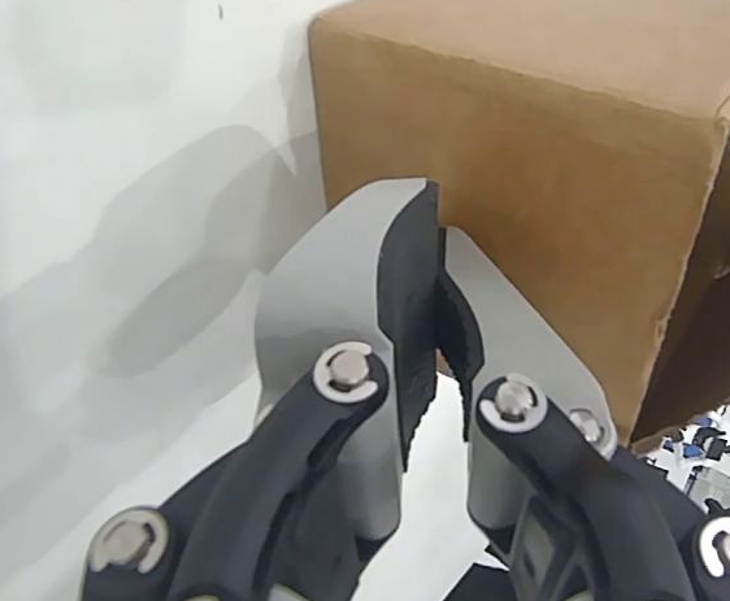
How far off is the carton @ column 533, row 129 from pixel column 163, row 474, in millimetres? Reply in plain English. Straight-line distance, pixel column 163, row 474 to the carton @ column 533, row 129: 101 millimetres.
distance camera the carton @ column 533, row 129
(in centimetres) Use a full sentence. The estimated depth of the carton @ column 533, row 129 from the camera is 10.0 centimetres.
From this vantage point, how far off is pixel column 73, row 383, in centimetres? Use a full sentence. Relative to the camera, pixel column 73, row 383 sits at a depth of 11.0 centimetres.
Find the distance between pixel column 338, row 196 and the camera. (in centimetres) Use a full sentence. Pixel column 338, row 196 is at a depth of 13.9 centimetres.
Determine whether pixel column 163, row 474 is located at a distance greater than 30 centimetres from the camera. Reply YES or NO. NO
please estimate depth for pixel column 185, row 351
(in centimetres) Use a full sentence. The camera is separated from pixel column 185, row 351 by 12.8 centimetres.
